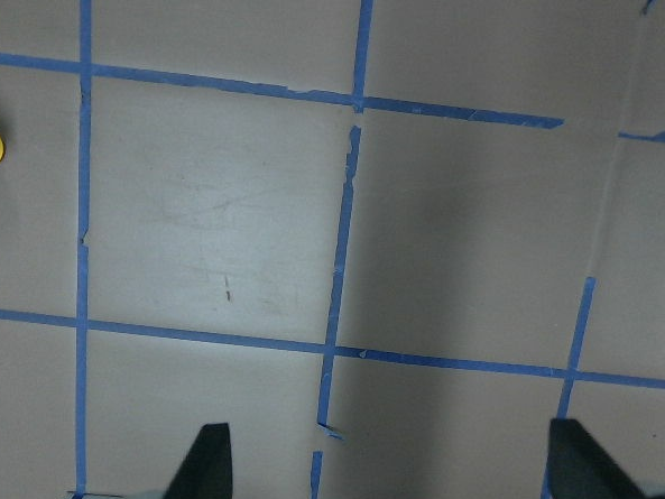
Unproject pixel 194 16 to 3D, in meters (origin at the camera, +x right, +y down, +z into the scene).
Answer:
(-0.117, -0.199, 0.441)

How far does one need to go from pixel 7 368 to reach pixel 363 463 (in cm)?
37.3

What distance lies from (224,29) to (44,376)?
38.2cm

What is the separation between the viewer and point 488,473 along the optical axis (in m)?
0.533

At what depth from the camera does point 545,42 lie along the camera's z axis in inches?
17.00

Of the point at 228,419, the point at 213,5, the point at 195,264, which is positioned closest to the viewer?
the point at 213,5

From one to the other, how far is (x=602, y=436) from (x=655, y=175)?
263 millimetres

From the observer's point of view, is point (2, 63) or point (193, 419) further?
point (193, 419)

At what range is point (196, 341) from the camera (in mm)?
513

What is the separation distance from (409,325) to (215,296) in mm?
188

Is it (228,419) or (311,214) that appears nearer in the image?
(311,214)

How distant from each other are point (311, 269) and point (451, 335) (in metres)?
0.150

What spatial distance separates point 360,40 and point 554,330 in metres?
0.322

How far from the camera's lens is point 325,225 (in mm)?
479

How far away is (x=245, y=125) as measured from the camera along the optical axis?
0.461 m

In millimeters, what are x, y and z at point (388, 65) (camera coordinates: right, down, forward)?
(48, -158, 443)

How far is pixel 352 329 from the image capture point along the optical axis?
1.648 ft

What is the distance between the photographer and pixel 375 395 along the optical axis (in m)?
0.518

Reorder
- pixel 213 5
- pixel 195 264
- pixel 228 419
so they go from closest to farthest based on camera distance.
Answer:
pixel 213 5 → pixel 195 264 → pixel 228 419

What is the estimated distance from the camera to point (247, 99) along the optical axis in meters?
0.456

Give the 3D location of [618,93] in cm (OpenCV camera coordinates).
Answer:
(24.7, -13.5, 43.9)

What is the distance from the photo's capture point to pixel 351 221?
1.565ft

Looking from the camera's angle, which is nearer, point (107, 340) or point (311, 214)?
point (311, 214)
